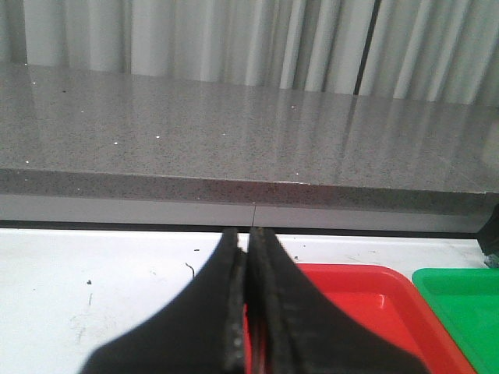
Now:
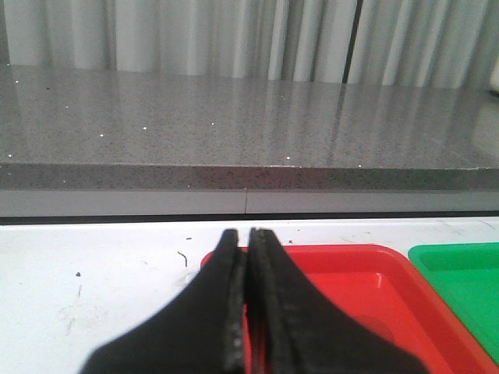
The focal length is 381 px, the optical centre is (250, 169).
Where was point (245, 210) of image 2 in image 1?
[252, 223]
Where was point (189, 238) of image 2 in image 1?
[196, 250]
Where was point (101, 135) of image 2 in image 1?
[115, 143]
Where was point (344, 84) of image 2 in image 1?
[355, 96]
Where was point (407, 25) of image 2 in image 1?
[421, 39]
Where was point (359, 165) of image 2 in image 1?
[367, 184]
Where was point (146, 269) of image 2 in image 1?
[154, 280]
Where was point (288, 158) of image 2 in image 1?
[297, 174]
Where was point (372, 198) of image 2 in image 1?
[378, 216]
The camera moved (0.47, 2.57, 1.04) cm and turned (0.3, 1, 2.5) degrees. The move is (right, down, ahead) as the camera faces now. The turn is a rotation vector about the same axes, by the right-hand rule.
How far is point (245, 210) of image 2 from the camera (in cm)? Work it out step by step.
Same point in image 1: (252, 223)
Lens distortion: small
Without the rotation = (252, 223) rotated by (-0.3, -1, -2.5) degrees = (248, 225)
Parallax in y = 225 − 210 = 15 px
Pixels from centre = 225 − 169 = 56 px
Depth = (focal length × move down − pixels from centre × move ahead) / parallax = (381 × 2.57 − 56 × 1.04) / 15 = (979.17 − 58.24) / 15 = 920.93 / 15 = 61.4 cm
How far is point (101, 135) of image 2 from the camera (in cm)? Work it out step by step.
Same point in image 1: (115, 143)
Lens distortion: small
Without the rotation = (115, 143) rotated by (-0.3, -1, -2.5) degrees = (107, 151)
Parallax in y = 151 − 135 = 16 px
Pixels from centre = 151 − 169 = -18 px
Depth = (focal length × move down − pixels from centre × move ahead) / parallax = (381 × 2.57 − (-18) × 1.04) / 16 = (979.17 − (-18.72)) / 16 = 997.89 / 16 = 62.4 cm
